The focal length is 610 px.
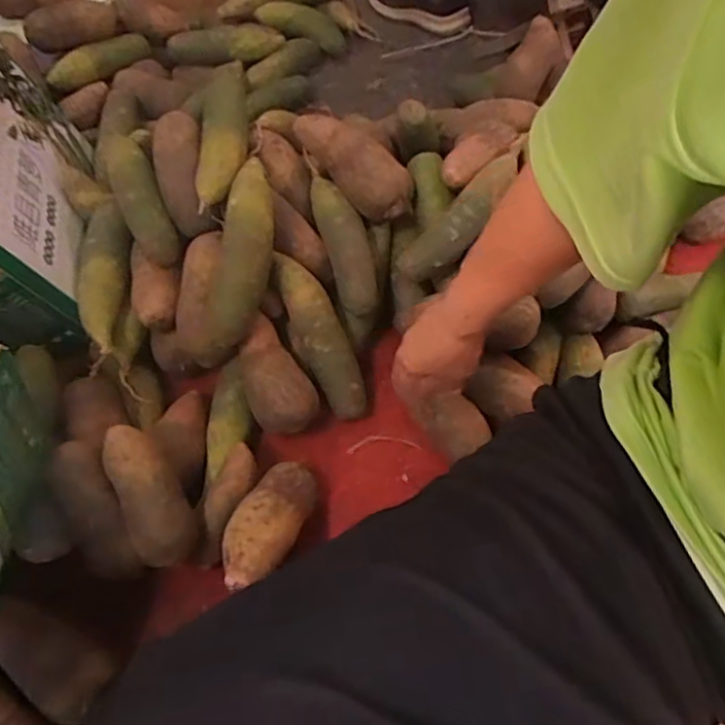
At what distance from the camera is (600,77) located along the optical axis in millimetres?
279

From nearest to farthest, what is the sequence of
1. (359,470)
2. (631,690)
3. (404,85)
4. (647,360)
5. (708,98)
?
(708,98)
(631,690)
(647,360)
(359,470)
(404,85)

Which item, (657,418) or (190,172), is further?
(190,172)

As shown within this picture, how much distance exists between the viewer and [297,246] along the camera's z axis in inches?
29.51

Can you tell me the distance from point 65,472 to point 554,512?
0.503 meters

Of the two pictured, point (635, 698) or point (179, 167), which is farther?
point (179, 167)

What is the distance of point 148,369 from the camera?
29.43 inches

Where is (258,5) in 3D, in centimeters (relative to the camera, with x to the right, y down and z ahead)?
(-19.5, -67.2, 114.3)

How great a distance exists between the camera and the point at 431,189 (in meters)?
0.757

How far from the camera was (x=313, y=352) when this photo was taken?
0.715 metres

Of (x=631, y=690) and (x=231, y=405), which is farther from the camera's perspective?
(x=231, y=405)

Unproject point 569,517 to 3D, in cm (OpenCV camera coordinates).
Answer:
(10.8, 8.1, 31.8)

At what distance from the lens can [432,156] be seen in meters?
0.771

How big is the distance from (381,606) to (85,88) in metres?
1.029

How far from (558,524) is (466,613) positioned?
0.239 ft

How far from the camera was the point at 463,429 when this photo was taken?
658 mm

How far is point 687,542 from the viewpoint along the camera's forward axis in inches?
11.62

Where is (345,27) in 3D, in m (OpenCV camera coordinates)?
(-0.035, -0.680, 1.235)

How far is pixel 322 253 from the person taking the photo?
2.466 ft

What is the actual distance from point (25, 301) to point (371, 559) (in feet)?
1.874

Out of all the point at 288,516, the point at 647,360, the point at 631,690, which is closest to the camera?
the point at 631,690

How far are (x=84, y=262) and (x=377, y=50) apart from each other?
764mm

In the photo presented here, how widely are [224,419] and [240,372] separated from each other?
0.198 feet
